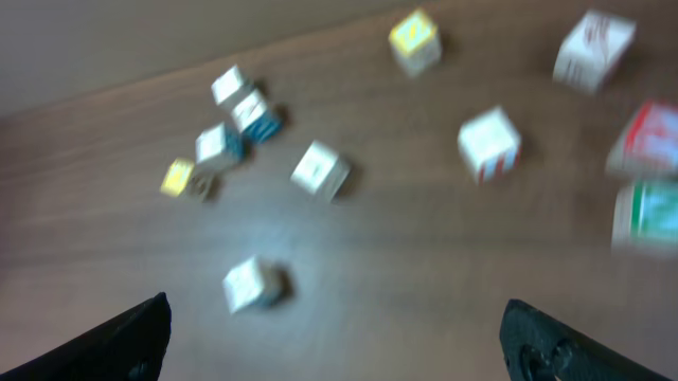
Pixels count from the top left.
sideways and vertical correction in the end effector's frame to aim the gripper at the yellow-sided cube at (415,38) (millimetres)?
Right by 63 millimetres, then up by 68 millimetres.
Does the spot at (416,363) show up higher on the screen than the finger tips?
No.
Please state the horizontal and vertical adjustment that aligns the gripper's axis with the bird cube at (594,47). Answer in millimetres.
Right by 167 millimetres, then up by 64 millimetres.
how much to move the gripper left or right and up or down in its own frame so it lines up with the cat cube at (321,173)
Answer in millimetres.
Left by 13 millimetres, then down by 31 millimetres.
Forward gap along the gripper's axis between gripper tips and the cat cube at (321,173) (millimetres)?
183 millimetres.
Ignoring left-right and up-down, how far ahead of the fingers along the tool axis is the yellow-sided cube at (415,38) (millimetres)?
230 millimetres.
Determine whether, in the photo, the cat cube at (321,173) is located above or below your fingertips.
Above.
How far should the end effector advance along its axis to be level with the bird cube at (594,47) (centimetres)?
16.9 centimetres.
